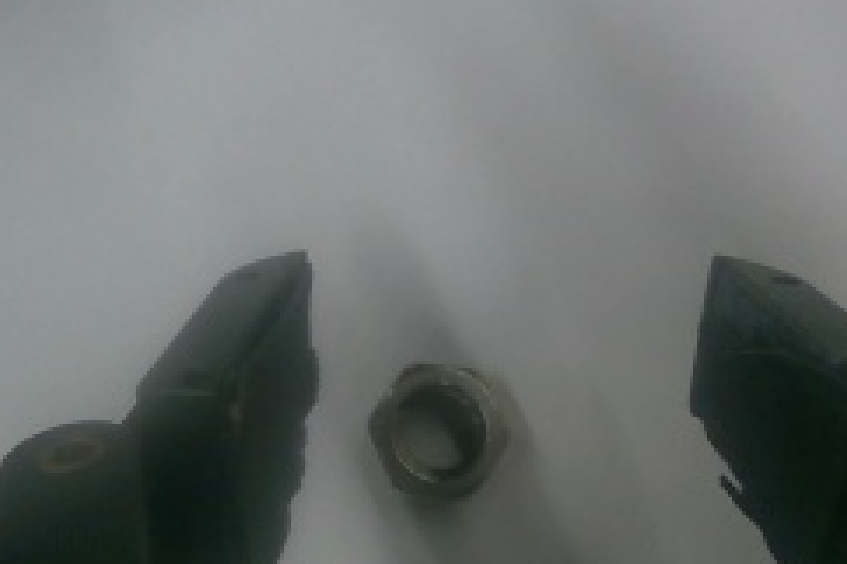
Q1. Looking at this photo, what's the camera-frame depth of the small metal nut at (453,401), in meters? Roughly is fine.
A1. 0.13 meters.

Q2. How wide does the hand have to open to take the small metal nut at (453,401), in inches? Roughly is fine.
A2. 1 inch.

